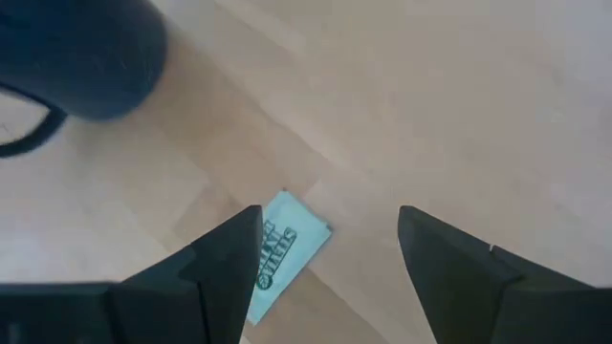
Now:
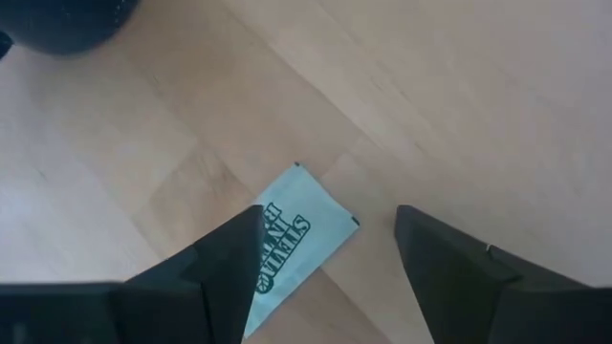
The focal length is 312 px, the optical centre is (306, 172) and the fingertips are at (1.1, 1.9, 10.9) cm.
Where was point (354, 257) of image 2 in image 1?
[330, 256]
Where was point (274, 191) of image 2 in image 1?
[269, 211]
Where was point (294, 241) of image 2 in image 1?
[285, 247]
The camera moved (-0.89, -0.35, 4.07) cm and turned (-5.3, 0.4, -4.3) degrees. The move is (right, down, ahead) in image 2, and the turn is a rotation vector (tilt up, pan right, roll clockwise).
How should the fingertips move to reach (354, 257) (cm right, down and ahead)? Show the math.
In image 1: (330, 256)
Lens distortion: small
With the camera's turn undone = (330, 256) rotated by (5.3, -0.4, 4.3) degrees = (322, 227)
Parallax in x = 322 - 354 = -32 px
Pixels from centre = 322 - 306 = 16 px
Depth = (focal length * move right - pixels from centre * move ahead) / parallax = (312 * (-0.89) - 16 * 4.07) / (-32) = (-277.68 - 65.12) / (-32) = -342.8 / (-32) = 10.7 cm
Right of the camera = (x - centre x) * depth / focal length = (354 - 306) * 10.7 / 312 = 1.6 cm
Down from the camera = (y - centre y) * depth / focal length = (257 - 172) * 10.7 / 312 = 2.9 cm
Offset = (right, down, depth) - fingertips = (1.6, 2.9, 10.7) - (1.1, 1.9, 10.9) = (0.5, 1.0, -0.2) cm
Would the fingertips close on that exact spot? yes
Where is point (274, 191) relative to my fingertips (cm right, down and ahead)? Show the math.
In image 1: (269, 211)
Lens distortion: small
With the camera's turn undone = (269, 211) rotated by (5.3, -0.4, 4.3) degrees = (265, 179)
Parallax in y = 179 - 191 = -12 px
Pixels from centre = 179 - 172 = 7 px
Depth = (focal length * move down - pixels from centre * move ahead) / parallax = (312 * (-0.35) - 7 * 4.07) / (-12) = (-109.2 - 28.49) / (-12) = -137.69 / (-12) = 11.5 cm
Right of the camera = (x - centre x) * depth / focal length = (274 - 306) * 11.5 / 312 = -1.2 cm
Down from the camera = (y - centre y) * depth / focal length = (191 - 172) * 11.5 / 312 = 0.7 cm
Offset = (right, down, depth) - fingertips = (-1.2, 0.7, 11.5) - (1.1, 1.9, 10.9) = (-2.3, -1.2, 0.6) cm
Would the fingertips close on that exact spot? maybe
